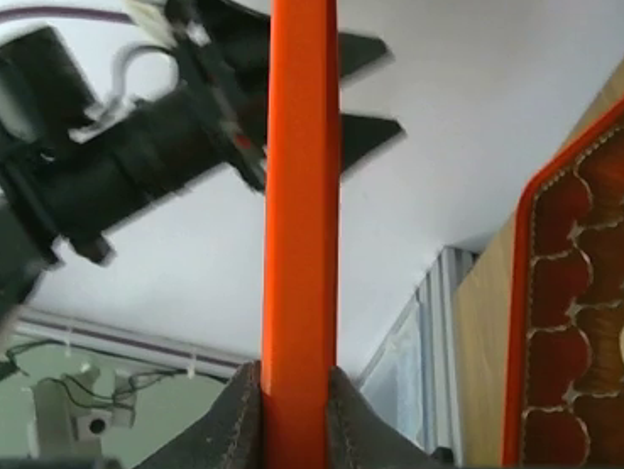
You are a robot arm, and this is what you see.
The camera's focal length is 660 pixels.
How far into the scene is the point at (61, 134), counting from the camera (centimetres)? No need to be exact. around 37 cm
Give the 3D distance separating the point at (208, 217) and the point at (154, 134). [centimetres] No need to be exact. around 32 cm
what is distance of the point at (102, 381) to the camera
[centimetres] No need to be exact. around 83 cm
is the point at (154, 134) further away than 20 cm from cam yes
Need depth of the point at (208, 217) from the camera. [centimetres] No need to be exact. around 69 cm
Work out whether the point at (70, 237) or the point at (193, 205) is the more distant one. the point at (193, 205)
